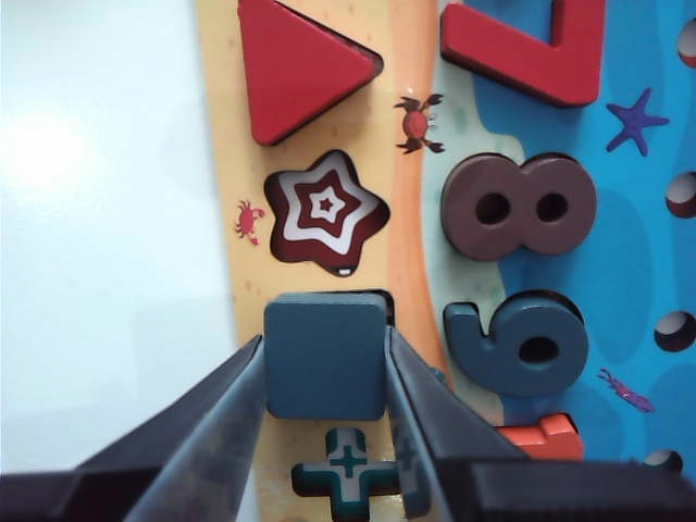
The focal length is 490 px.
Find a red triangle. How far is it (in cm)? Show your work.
Pixel: (302, 67)
Endpoints: (246, 73), (380, 58)
Apparent span = sqrt((380 - 246)**2 + (73 - 58)**2) = 135 px
Physical span ~ 3.5 cm
Depth = focal length * physical span / apparent span = 490 * 3.5 / 135 = 12.7 cm
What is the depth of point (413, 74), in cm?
13.0
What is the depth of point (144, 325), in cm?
14.8
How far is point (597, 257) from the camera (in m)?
0.139
